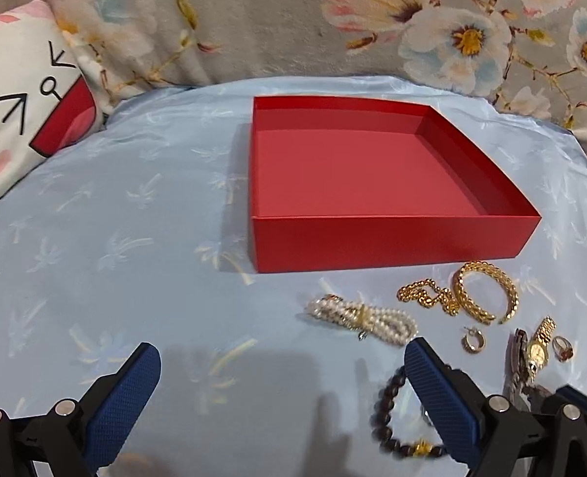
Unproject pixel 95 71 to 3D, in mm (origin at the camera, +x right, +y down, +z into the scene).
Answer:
(-375, -330, 422)

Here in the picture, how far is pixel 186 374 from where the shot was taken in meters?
0.148

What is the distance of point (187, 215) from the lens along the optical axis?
0.247 m

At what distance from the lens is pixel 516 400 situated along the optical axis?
132 millimetres

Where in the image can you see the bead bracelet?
(402, 418)

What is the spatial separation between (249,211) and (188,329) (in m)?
0.118

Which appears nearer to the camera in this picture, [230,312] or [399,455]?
[399,455]

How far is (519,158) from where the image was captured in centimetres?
35.3

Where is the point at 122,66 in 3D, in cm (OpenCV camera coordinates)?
(-31.2, -32.7, 42.8)

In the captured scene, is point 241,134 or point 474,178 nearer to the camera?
point 474,178

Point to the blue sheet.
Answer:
(59,279)

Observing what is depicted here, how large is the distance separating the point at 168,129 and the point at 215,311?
0.295 m

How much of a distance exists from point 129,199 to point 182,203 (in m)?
0.061

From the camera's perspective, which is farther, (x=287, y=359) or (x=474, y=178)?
(x=474, y=178)

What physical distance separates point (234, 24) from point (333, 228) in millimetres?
421

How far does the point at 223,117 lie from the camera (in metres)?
0.389

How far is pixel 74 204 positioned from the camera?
0.845 ft

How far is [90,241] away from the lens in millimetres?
220

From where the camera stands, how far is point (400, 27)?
0.387 metres
